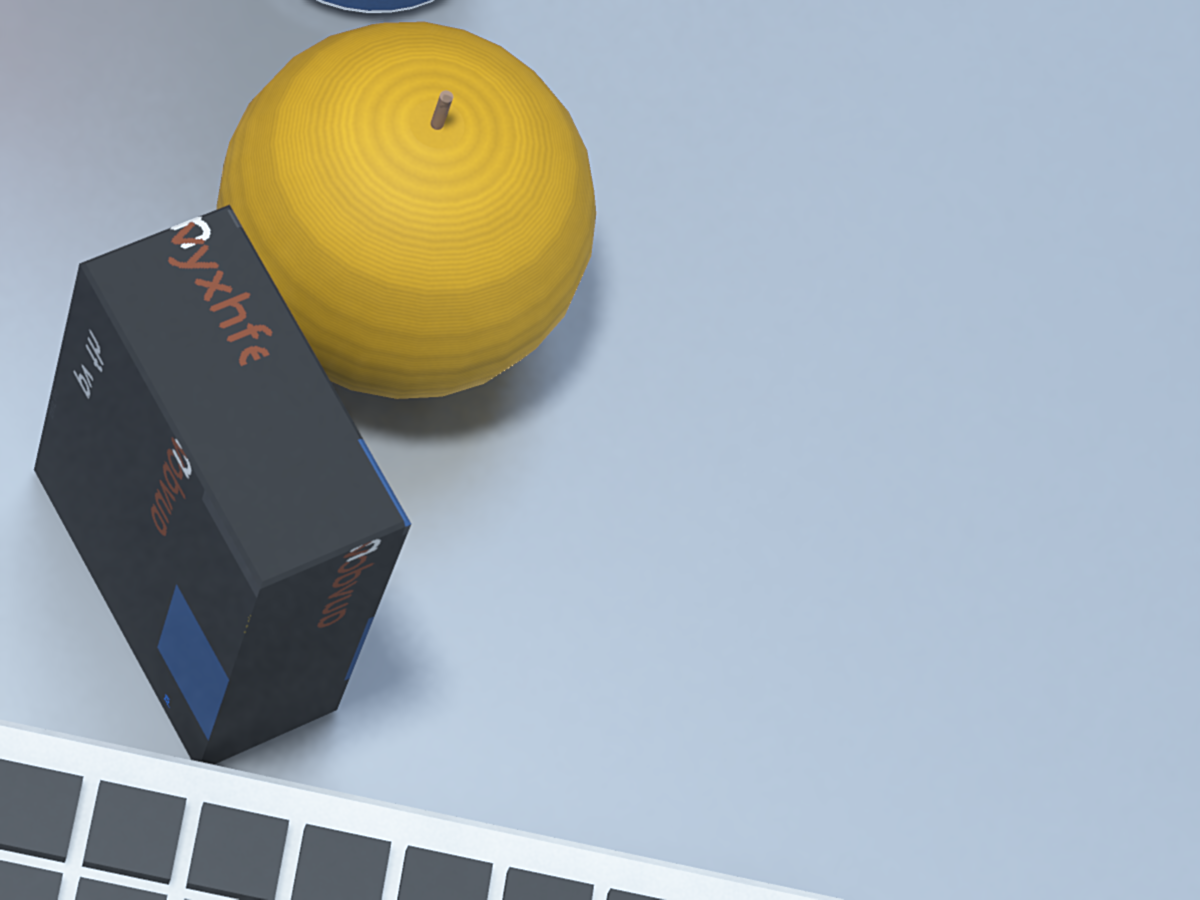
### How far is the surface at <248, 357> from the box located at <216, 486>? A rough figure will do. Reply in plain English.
approx 1 inch

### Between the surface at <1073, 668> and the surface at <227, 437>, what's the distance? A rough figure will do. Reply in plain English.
Best guess: 8 inches.

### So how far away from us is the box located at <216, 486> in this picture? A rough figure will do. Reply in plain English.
Around 31 inches.

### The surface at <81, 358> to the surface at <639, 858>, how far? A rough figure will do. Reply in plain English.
5 inches

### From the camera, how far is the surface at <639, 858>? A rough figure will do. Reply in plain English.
Depth: 33 inches.

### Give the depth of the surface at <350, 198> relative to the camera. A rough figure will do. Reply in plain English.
33 inches or so.

